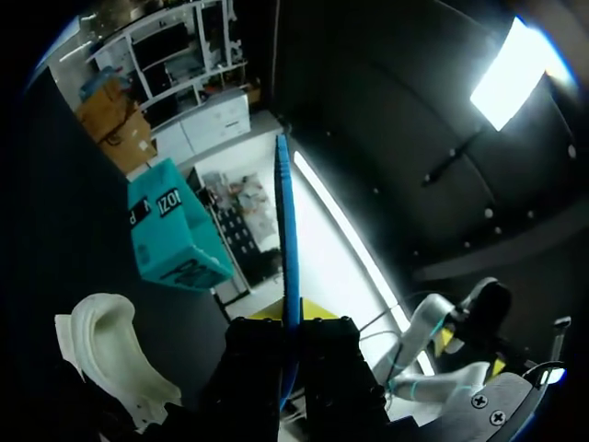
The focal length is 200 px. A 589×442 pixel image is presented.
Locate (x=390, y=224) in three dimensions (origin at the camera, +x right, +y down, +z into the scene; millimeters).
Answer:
(1682, -44, 3181)

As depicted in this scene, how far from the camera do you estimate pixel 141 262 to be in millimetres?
318

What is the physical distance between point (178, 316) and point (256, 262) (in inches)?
91.65

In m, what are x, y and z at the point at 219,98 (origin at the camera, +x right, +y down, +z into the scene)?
(-1.179, -1.978, 2.343)

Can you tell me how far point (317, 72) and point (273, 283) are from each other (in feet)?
12.125

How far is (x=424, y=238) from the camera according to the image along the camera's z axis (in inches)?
102.17

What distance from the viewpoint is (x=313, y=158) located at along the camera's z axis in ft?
11.540

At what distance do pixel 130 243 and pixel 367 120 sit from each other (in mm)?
3110

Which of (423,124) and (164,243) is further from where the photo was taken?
(423,124)

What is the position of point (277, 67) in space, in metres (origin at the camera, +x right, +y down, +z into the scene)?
(-0.371, -3.151, 2.890)

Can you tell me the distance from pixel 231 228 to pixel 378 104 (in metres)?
2.826

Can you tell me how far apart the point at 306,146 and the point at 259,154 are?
98.1cm

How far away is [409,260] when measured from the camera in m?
2.996

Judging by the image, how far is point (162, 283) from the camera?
387 mm

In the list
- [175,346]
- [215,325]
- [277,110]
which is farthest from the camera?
[277,110]

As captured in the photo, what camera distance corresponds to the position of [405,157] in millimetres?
2291

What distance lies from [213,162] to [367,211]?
9.677 feet

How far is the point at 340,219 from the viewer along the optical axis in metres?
3.152

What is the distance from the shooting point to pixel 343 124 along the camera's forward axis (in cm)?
299.9

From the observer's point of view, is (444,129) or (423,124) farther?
(423,124)

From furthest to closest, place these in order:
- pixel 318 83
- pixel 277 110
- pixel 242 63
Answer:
pixel 277 110
pixel 318 83
pixel 242 63

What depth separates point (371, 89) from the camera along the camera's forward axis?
6.834ft

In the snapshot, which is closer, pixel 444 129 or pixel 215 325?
pixel 215 325
